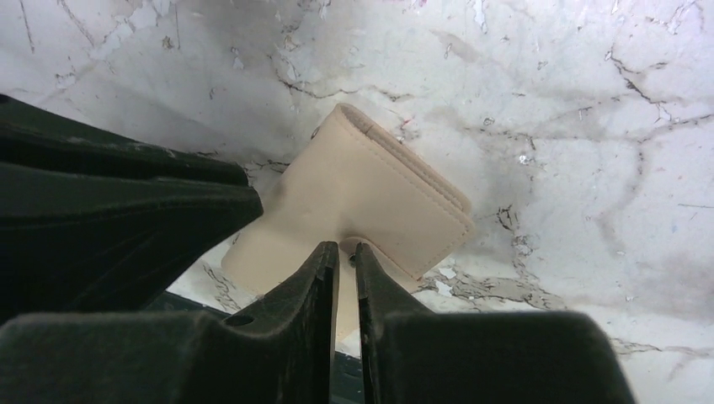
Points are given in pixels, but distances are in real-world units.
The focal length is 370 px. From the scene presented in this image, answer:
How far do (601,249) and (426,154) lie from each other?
0.304ft

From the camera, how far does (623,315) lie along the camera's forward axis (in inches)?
7.12

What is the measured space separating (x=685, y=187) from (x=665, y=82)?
46mm

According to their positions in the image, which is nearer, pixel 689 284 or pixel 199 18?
pixel 199 18

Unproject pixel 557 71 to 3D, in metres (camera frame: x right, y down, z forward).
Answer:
(0.074, -0.049, 0.134)

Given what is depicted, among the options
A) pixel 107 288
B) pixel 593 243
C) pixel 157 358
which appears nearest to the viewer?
pixel 157 358

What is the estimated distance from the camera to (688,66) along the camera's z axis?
0.127 meters

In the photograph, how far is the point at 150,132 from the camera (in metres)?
0.172

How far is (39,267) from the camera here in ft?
0.310

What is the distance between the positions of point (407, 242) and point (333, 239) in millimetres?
32

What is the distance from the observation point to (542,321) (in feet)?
0.108

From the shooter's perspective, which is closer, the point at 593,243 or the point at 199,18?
the point at 199,18

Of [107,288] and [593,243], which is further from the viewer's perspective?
[593,243]

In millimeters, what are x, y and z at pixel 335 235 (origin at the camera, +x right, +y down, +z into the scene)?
(-10, 13, 157)

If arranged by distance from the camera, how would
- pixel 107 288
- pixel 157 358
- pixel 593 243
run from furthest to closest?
pixel 593 243 → pixel 107 288 → pixel 157 358

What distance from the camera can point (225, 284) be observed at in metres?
0.213

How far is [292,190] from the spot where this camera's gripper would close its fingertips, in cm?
3.4

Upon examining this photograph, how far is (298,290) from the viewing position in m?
0.092

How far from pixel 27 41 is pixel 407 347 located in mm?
215

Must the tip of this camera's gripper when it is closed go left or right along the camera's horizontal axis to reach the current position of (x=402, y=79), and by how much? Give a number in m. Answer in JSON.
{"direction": "right", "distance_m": 0.022}

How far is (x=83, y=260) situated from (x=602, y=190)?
0.189 meters

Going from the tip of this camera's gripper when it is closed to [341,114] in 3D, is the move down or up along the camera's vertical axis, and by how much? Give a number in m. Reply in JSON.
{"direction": "up", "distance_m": 0.053}

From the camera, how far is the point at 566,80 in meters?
0.135

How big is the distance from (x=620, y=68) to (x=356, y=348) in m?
0.191

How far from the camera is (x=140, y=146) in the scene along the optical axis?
116mm

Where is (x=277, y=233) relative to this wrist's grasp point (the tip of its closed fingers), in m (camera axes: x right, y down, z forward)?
(-0.032, -0.006, 0.016)

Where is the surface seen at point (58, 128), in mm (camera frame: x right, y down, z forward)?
(-83, -21, 100)
